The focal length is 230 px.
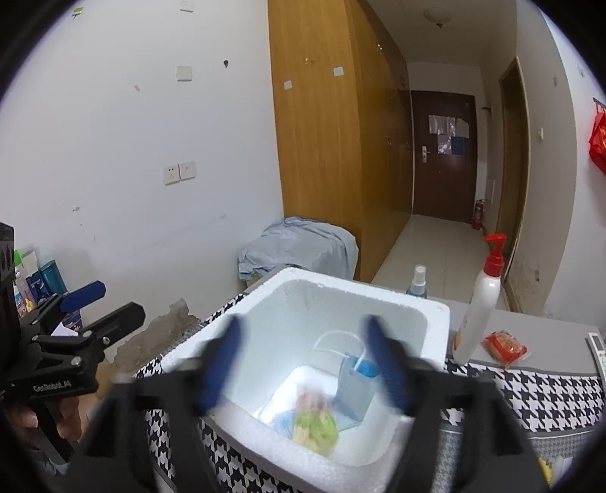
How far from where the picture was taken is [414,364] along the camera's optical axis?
3.11 inches

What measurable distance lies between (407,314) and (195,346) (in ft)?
0.58

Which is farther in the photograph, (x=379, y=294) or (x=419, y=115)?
(x=419, y=115)

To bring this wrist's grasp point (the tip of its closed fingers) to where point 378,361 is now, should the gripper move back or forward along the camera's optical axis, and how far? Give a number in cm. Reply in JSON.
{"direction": "back", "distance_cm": 3.2}

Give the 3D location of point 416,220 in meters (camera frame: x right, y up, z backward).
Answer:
(1.718, 0.577, -3.195)

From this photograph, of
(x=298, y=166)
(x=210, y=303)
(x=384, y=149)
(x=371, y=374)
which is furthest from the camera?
(x=384, y=149)

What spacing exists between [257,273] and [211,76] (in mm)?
1139

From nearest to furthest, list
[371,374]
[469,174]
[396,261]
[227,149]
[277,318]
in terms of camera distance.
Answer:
[371,374], [277,318], [227,149], [396,261], [469,174]

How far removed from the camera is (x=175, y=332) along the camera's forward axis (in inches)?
41.81

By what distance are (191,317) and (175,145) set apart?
0.90 meters

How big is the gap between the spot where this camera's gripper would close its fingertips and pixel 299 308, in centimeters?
12.3

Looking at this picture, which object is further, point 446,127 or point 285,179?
point 446,127

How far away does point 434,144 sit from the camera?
2801 mm

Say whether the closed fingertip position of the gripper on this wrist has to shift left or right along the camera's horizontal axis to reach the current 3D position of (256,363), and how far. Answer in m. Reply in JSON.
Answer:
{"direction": "left", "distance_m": 0.049}

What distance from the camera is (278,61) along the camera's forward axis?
1.14m

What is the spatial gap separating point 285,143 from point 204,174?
626 mm

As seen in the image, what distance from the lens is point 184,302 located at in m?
1.09

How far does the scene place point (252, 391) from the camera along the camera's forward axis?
0.22m

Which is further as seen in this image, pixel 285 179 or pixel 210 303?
pixel 285 179

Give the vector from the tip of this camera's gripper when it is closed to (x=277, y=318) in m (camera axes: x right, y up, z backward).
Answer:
(-0.028, -0.026, -0.104)

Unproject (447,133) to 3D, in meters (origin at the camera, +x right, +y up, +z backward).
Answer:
(2.159, 1.860, -2.606)

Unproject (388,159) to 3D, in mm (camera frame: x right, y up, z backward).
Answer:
(729, 840, -1766)

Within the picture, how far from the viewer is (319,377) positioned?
0.911 feet

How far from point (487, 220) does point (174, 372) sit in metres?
3.51

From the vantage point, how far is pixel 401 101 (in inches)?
82.70

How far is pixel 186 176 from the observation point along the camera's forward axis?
970mm

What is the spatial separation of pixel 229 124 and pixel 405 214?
2.56 m
